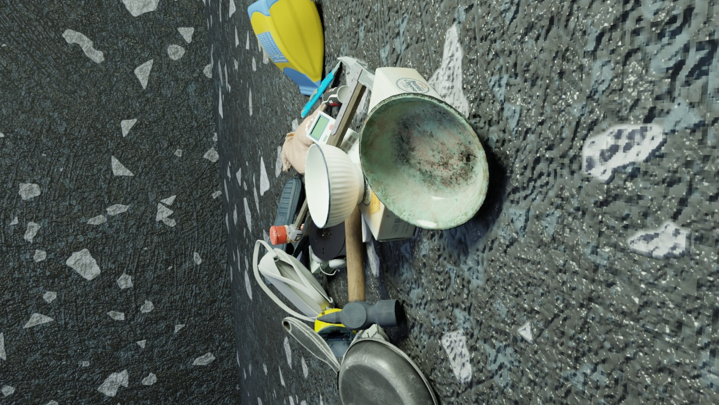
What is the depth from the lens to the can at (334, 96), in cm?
89.5
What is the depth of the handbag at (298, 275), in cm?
104.5
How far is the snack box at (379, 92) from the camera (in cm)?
67.8
